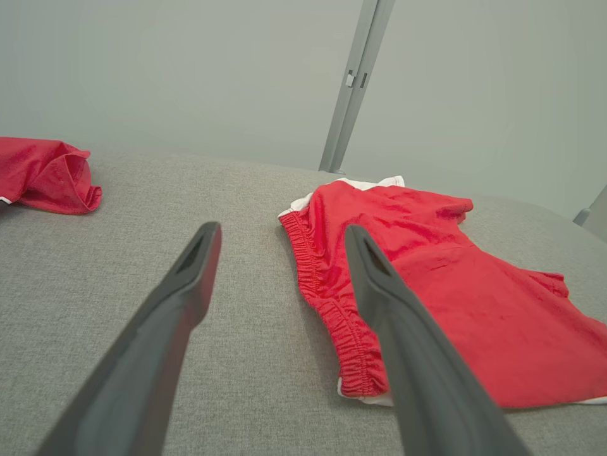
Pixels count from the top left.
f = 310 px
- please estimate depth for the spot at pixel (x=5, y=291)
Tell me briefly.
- Maybe 0.195 m.
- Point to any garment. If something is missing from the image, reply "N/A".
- (x=466, y=297)
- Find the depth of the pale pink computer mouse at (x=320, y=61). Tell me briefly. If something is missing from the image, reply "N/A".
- N/A
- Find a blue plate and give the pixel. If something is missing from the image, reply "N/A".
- N/A
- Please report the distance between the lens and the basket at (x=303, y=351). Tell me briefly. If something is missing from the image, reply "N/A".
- N/A
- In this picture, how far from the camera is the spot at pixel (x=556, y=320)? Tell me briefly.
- It's roughly 0.313 m from the lens.
